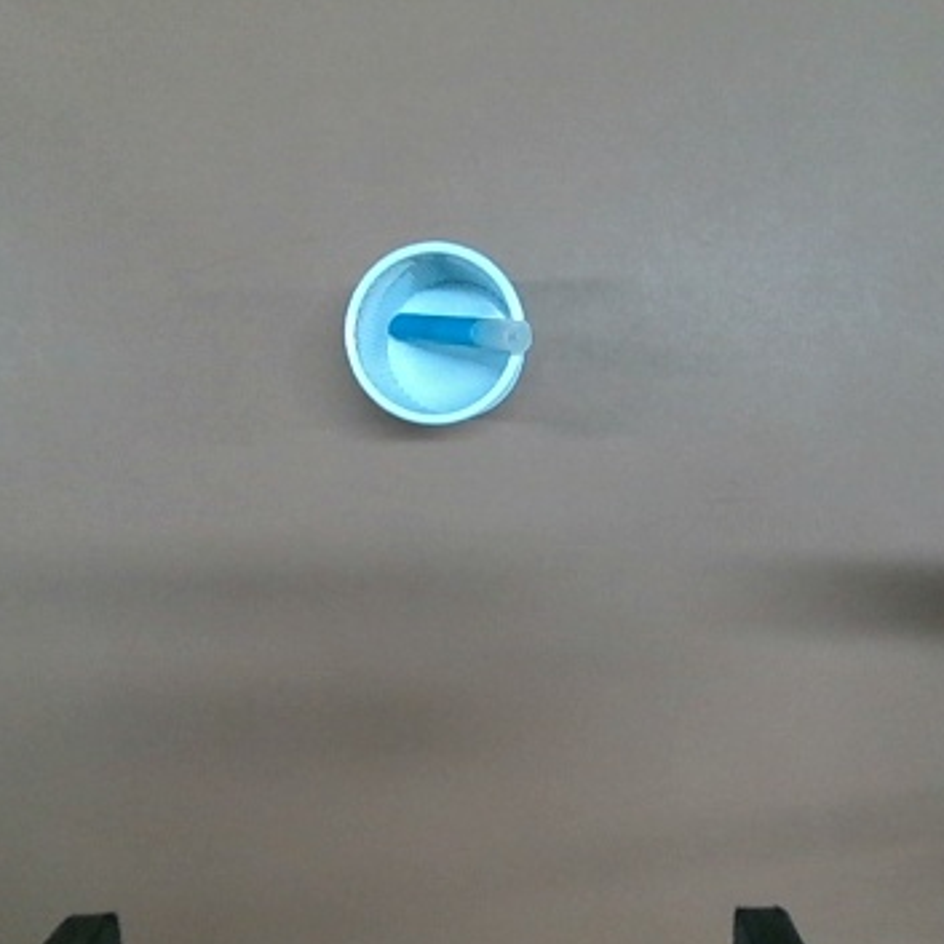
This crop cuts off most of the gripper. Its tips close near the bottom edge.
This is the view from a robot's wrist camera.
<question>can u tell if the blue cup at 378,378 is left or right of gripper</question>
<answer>Left.</answer>
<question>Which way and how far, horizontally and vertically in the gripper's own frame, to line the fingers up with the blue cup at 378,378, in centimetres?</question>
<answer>Left by 4.9 cm and up by 10.6 cm.</answer>
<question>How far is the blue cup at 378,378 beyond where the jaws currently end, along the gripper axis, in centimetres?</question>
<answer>40.1 cm.</answer>
